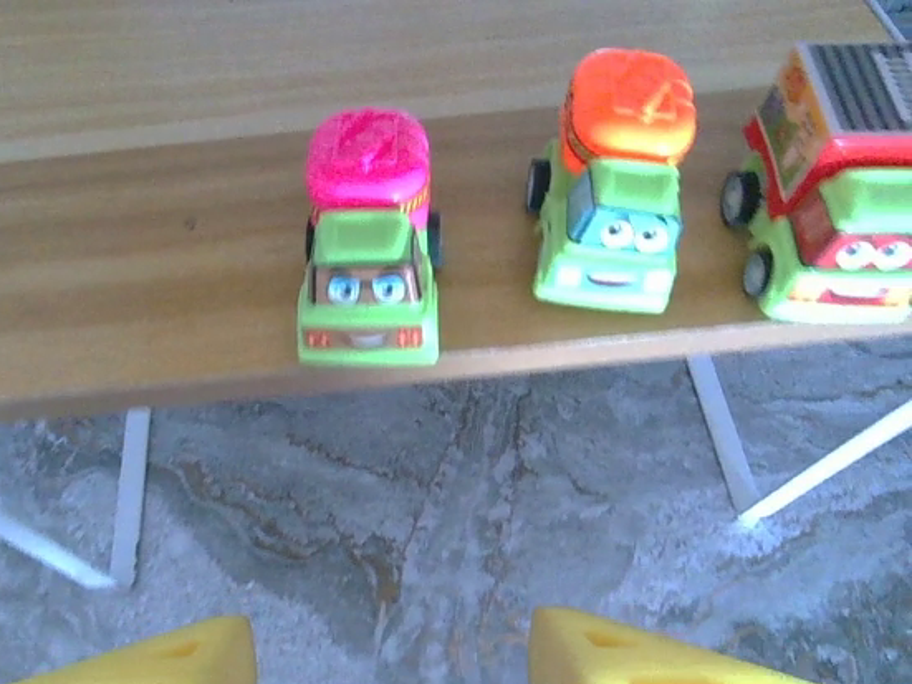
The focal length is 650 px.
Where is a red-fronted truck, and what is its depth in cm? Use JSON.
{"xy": [830, 183], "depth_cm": 12.8}
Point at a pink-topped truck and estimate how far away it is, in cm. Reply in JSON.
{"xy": [369, 232], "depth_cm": 12.5}
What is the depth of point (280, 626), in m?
0.275
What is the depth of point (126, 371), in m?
0.148
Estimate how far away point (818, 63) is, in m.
0.132
